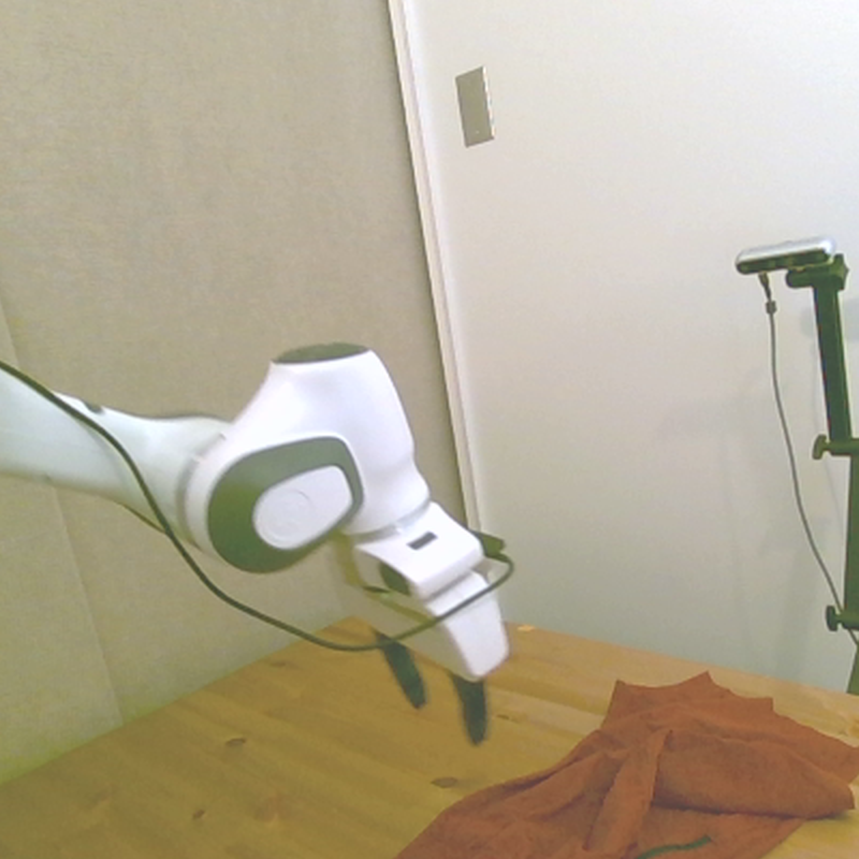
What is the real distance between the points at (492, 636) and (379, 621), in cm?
12.9
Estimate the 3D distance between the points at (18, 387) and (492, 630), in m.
0.352
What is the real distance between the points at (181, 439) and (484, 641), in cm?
25.8
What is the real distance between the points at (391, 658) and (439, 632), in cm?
13.4
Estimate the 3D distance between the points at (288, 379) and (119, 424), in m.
0.127
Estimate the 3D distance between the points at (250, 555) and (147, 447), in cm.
12.9
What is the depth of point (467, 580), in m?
0.619
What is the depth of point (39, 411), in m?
0.538
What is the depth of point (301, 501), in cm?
54.8
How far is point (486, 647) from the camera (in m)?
0.625
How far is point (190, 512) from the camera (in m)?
0.548
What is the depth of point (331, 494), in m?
0.561
